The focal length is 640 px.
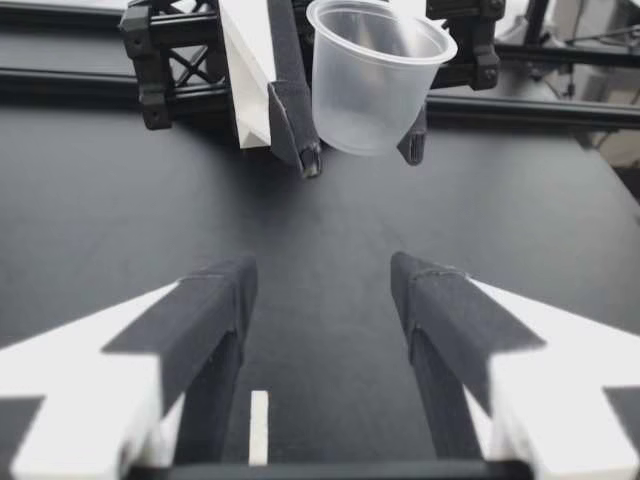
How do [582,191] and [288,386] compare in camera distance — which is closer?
[288,386]

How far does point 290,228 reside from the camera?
45.9 cm

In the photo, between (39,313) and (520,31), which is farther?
(520,31)

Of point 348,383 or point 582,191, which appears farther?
point 582,191

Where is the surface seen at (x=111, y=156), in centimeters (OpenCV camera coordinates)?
(-18.0, -6.3, 50.4)

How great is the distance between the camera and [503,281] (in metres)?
0.439

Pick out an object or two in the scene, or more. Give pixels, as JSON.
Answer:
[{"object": "cup", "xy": [375, 75]}]

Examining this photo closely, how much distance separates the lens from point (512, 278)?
1.451 feet

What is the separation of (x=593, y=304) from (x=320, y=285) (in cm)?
18.4

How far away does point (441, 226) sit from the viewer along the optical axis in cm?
47.9

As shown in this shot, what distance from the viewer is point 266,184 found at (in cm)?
49.6

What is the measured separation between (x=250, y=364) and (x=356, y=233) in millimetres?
139

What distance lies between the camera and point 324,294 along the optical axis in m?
0.412

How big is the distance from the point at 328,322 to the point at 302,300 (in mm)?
24

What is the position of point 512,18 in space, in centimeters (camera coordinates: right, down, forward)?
(20.5, -25.9, 75.6)

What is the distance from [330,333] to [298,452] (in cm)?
8.3

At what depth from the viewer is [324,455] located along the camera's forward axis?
324 millimetres

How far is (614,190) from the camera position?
543 millimetres
